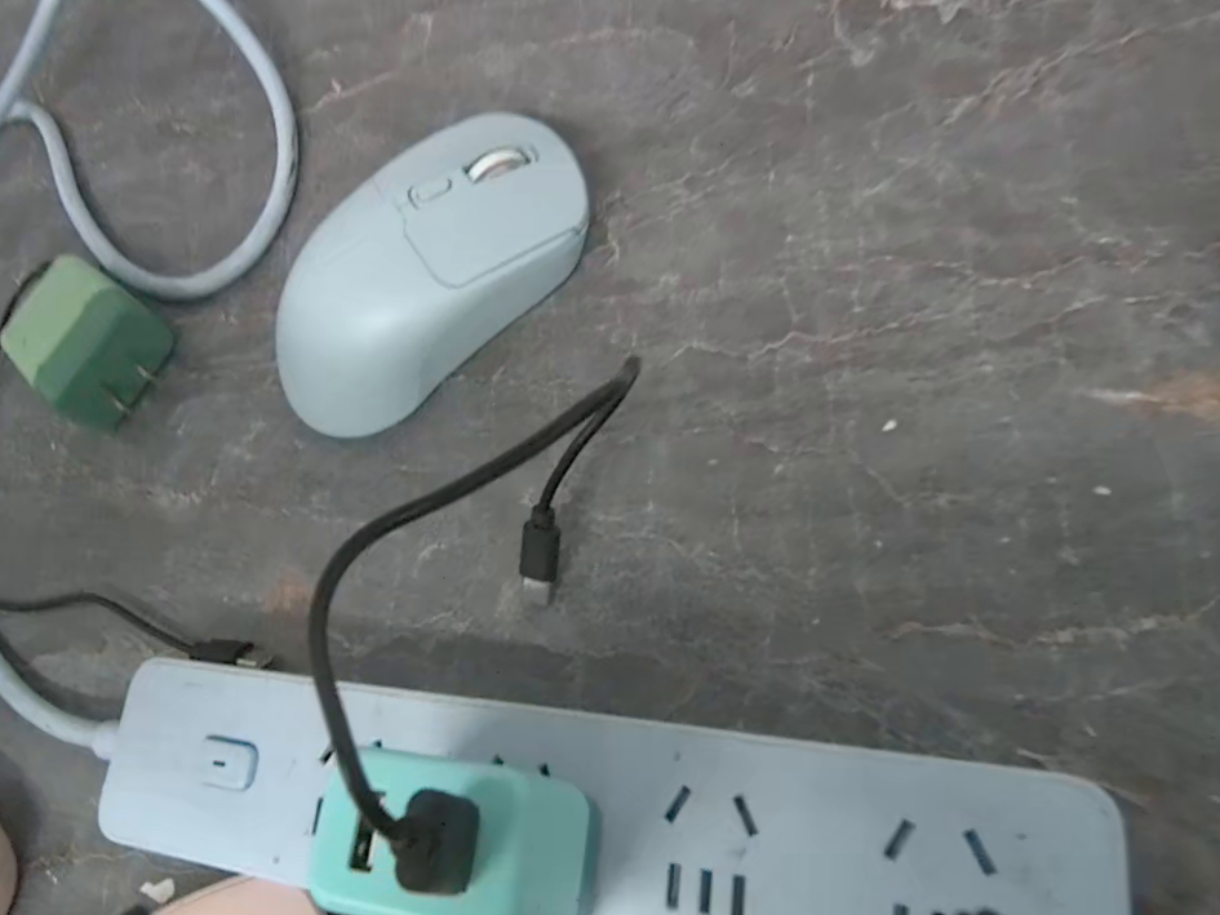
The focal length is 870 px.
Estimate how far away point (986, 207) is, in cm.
22.4
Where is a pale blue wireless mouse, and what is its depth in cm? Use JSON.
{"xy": [449, 241], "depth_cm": 23.9}
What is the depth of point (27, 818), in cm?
26.5
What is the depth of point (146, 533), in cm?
28.5
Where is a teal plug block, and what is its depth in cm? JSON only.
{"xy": [527, 904], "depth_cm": 14.3}
